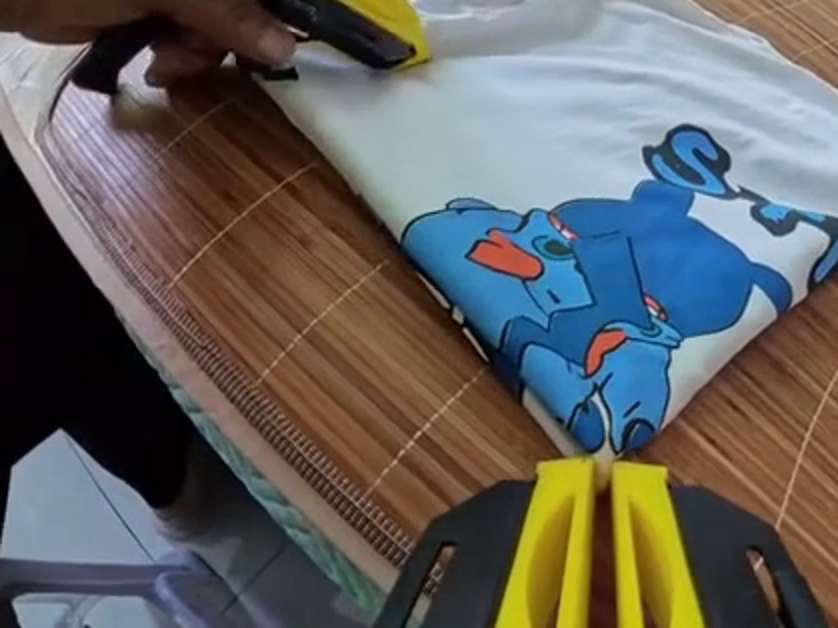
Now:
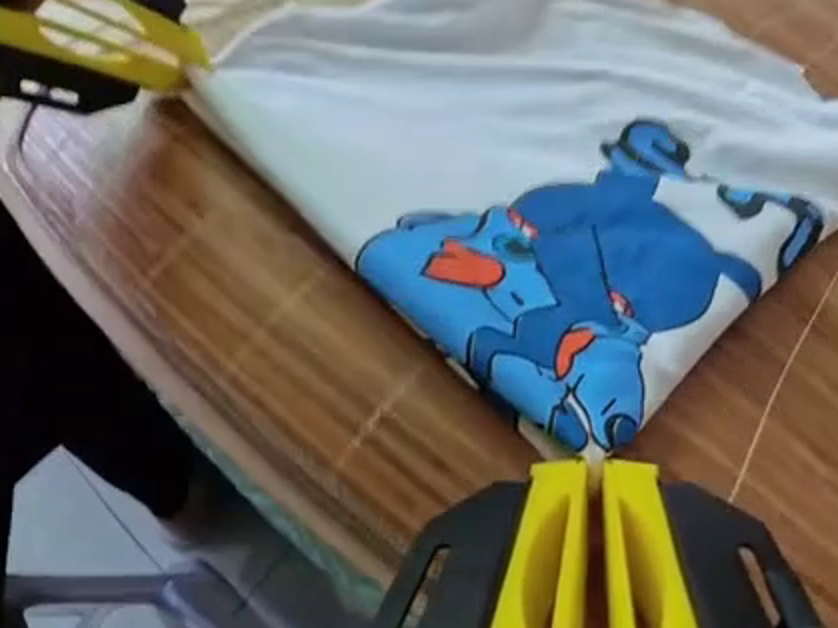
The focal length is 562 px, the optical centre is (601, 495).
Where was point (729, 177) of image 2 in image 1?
[766, 190]
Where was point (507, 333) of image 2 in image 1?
moved
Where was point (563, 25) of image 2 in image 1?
[615, 24]
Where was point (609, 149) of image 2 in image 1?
[651, 153]
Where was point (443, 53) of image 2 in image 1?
[487, 51]
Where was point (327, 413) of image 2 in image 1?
[355, 422]
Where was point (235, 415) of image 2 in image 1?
[254, 417]
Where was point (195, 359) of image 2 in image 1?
[213, 353]
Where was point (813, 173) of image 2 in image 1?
out of view
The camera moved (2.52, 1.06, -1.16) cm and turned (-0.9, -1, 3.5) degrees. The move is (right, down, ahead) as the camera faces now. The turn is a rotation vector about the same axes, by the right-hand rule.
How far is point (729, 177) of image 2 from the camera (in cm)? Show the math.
Same point in image 1: (766, 190)
Lens distortion: too large to triangulate
Depth by eye ≈ 45.1 cm
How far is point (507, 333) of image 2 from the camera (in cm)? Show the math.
Same point in image 1: it moved, so can't triangulate
Depth by eye ≈ 28.5 cm
